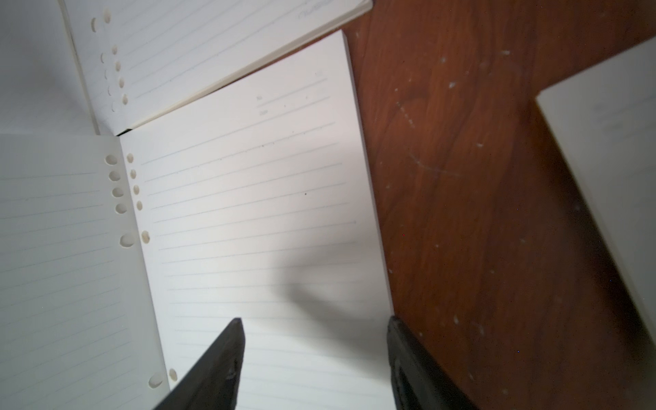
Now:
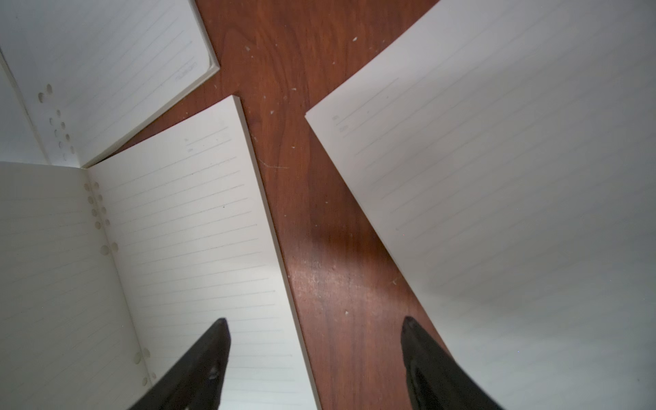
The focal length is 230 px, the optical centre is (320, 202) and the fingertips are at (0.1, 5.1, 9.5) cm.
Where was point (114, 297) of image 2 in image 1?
[140, 298]
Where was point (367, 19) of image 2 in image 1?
out of view
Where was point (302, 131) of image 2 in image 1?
[503, 122]
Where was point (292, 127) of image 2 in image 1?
[485, 113]
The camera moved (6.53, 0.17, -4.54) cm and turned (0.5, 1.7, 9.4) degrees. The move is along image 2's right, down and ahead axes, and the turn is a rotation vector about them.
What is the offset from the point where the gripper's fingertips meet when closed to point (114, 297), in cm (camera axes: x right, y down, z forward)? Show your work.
Same point in image 1: (140, 298)
Lens distortion: small
With the camera's turn undone = (140, 298) rotated by (-0.5, -1.7, -9.4) degrees = (147, 332)
Shift in y = 332 - 297 = 35 px
Pixels from centre = 332 - 202 = 130 px
Depth = (focal length * move down - pixels from centre * move ahead) / shift = (230 * 0.17 - 130 * (-4.54)) / 35 = (39.1 - (-590.2)) / 35 = 629.3 / 35 = 18.0 cm
Right of the camera ~ -16.2 cm
Down from the camera ~ 6.9 cm
Offset = (right, down, depth) - fingertips = (-16.2, 6.9, 18.0) - (0.1, 5.1, 9.5) = (-16.3, 1.8, 8.5) cm
Would closing now pinch that exact spot? no
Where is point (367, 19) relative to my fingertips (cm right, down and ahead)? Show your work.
Same point in image 1: out of view, so can't triangulate
Estimated depth ~ 10.9 cm
Right of the camera ~ 2.2 cm
Down from the camera ~ -8.1 cm
Offset = (right, down, depth) - fingertips = (2.2, -8.1, 10.9) - (0.1, 5.1, 9.5) = (2.1, -13.2, 1.4) cm
Would closing now pinch that exact spot? no
